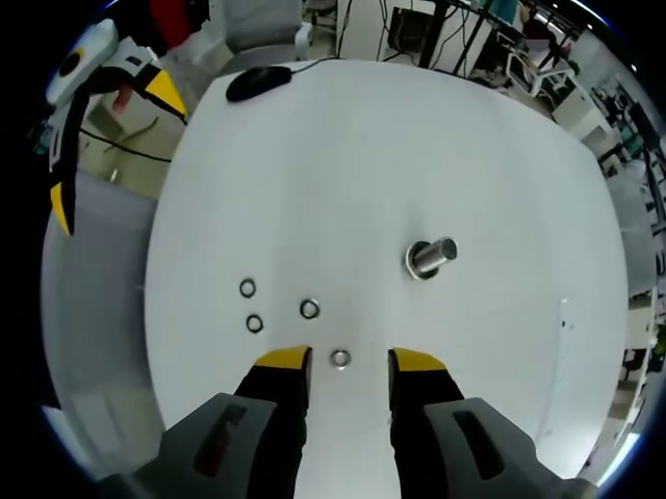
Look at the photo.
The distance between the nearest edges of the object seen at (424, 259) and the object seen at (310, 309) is 8.6 centimetres.
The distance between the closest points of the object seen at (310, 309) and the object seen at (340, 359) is 3.6 centimetres.
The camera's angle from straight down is 14°.
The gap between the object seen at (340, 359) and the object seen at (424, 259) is 9.0 centimetres.
